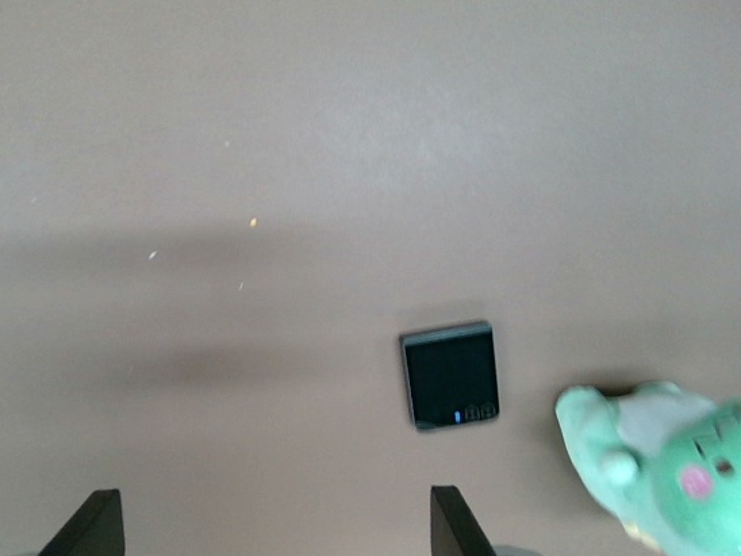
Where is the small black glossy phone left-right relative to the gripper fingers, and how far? Right 0.126 m
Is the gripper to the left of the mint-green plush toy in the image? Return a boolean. True
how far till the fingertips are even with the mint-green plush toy 0.163 m
